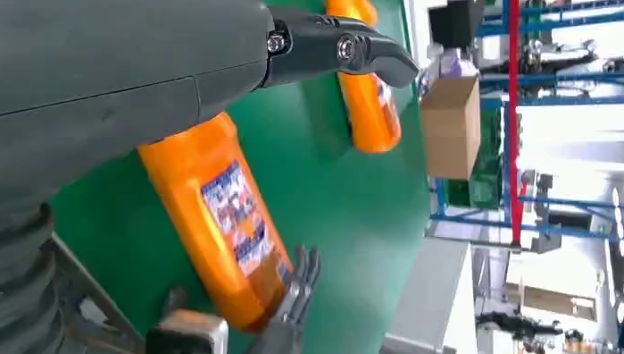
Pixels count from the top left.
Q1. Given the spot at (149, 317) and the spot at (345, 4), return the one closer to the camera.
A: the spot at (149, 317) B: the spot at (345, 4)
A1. A

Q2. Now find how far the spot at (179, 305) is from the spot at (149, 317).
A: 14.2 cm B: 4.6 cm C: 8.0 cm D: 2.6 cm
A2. D

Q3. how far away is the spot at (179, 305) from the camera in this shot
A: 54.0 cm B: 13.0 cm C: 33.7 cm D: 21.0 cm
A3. C

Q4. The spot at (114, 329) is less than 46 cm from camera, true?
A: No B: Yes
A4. B

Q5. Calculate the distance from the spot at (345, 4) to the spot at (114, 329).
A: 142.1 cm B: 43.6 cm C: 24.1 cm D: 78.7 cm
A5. B

